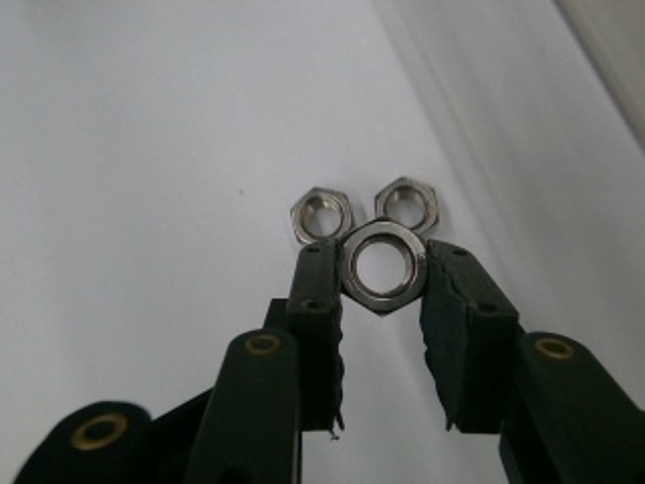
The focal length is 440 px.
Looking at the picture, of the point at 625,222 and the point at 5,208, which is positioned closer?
the point at 625,222

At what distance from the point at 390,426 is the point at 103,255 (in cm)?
13.0

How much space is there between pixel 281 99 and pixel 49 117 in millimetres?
106

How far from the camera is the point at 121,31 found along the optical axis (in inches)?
7.96

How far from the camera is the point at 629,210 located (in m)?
0.15

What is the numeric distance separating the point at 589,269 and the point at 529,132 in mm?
55

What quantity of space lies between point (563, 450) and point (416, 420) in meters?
0.10

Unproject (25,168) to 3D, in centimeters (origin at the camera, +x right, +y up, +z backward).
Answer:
(-13.0, 3.2, -19.5)

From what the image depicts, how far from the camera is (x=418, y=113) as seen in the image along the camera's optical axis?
0.560ft

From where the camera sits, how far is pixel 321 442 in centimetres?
15.2

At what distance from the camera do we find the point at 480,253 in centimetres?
15.6

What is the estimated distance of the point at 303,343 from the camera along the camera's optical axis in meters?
0.08

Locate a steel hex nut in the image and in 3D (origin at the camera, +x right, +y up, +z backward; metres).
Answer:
(379, 269), at (0.020, -0.010, -0.153)

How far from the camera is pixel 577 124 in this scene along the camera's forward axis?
159 mm

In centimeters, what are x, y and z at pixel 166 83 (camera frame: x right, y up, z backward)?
(-6.8, 6.9, -19.2)

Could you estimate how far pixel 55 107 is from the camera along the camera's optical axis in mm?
199

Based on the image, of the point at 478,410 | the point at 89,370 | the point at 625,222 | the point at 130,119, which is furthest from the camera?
the point at 130,119

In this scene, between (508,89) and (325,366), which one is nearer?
(325,366)
